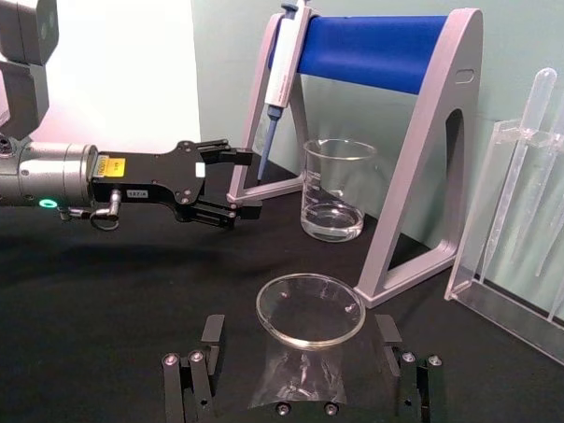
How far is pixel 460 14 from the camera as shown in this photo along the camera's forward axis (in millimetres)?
293

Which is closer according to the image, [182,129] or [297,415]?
[297,415]

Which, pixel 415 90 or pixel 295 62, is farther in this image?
pixel 295 62

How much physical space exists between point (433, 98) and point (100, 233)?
41.8 centimetres

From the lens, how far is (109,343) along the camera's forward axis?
1.023ft

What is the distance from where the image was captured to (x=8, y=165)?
28.6 cm

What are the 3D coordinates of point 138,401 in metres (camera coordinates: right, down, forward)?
(-0.104, 0.137, 0.265)

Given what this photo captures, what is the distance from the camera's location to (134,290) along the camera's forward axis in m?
0.375

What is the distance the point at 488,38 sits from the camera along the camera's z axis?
0.366 metres

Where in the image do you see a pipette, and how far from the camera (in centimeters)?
(284,51), 44.6 centimeters

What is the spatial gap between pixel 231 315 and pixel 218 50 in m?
0.692

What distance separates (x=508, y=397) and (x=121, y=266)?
15.15 inches

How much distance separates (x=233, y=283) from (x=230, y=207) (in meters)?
0.107

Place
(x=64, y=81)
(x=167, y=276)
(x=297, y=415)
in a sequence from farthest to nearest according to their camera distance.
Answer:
(x=64, y=81)
(x=167, y=276)
(x=297, y=415)

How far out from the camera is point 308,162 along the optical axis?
45.6 cm

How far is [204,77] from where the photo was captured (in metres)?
0.939

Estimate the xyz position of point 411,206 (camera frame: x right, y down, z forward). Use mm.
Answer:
(174, -6, 493)

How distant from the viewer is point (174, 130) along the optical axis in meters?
1.014
